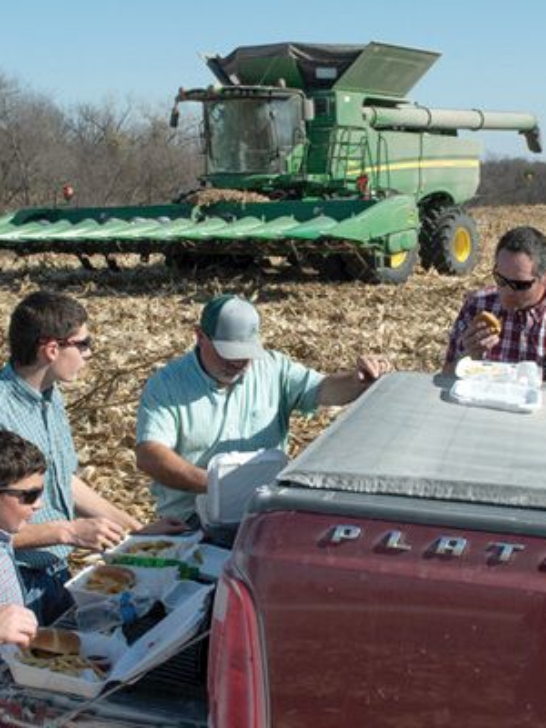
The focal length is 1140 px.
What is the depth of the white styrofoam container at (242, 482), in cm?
385.5
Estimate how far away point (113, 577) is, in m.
3.637
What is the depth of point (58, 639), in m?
3.314
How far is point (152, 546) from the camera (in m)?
3.902
